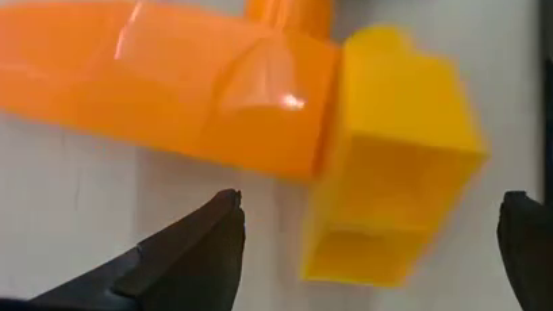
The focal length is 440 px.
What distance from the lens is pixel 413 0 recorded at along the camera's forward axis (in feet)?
0.478

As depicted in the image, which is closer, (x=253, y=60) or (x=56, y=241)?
(x=253, y=60)

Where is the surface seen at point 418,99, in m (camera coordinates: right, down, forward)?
(0.034, -0.013, 0.100)

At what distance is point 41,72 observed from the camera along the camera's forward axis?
110mm

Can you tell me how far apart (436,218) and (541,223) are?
3.0cm

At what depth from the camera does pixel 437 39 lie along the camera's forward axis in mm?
146

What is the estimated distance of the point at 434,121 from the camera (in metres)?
0.096

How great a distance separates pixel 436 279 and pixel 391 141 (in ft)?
0.260

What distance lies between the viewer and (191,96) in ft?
0.367

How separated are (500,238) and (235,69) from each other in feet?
0.252

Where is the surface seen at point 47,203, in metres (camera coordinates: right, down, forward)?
(-0.068, 0.014, 0.141)

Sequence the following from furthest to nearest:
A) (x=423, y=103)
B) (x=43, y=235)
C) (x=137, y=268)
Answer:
(x=43, y=235)
(x=423, y=103)
(x=137, y=268)

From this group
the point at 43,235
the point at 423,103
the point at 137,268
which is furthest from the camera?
the point at 43,235

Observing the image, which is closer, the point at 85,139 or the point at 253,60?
the point at 253,60

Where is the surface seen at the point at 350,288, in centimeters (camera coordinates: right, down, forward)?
(2.5, 4.4, 14.6)

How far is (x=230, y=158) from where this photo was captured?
0.113 meters

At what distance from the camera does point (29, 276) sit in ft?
0.464

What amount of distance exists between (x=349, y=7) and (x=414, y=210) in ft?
0.246

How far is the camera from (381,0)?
5.70 inches

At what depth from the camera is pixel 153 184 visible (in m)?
0.143

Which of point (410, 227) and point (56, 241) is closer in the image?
point (410, 227)

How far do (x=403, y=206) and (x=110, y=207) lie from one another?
90 millimetres

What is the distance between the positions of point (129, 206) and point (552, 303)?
11.7 cm
